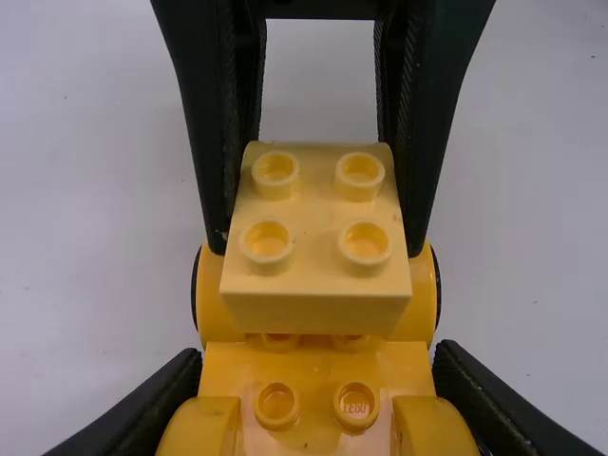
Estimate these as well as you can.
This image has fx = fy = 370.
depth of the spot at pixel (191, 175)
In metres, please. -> 0.150
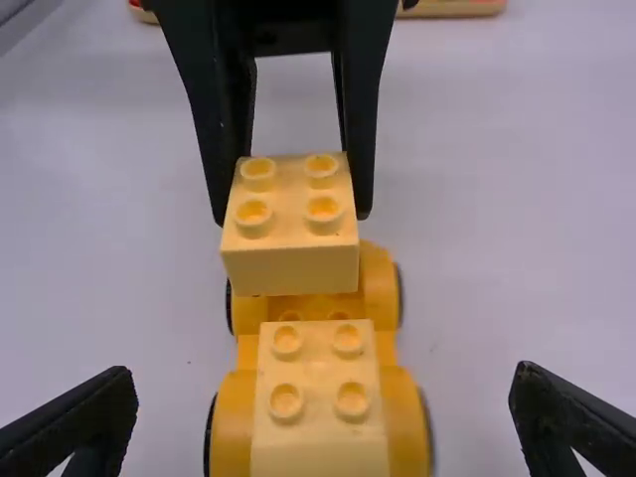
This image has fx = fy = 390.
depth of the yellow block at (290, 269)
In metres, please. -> 0.094
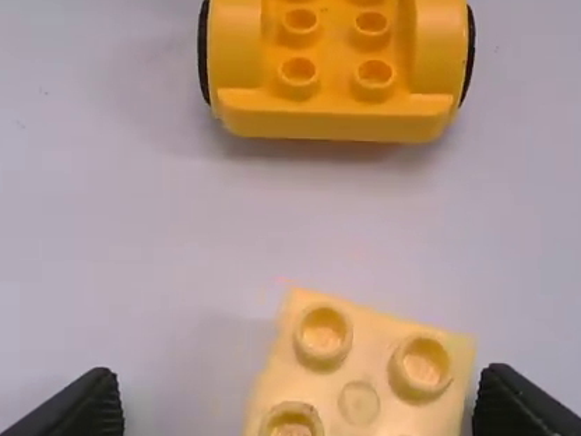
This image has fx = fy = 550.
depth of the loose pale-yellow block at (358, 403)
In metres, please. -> 0.085
